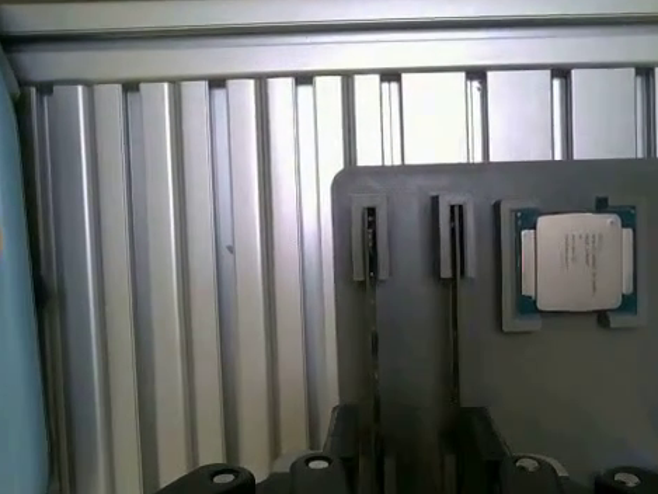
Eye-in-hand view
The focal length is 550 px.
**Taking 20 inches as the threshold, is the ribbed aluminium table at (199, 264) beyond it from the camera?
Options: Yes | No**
No

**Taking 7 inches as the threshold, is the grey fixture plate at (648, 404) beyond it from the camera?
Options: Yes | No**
Yes

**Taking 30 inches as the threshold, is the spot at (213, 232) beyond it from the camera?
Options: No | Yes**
No

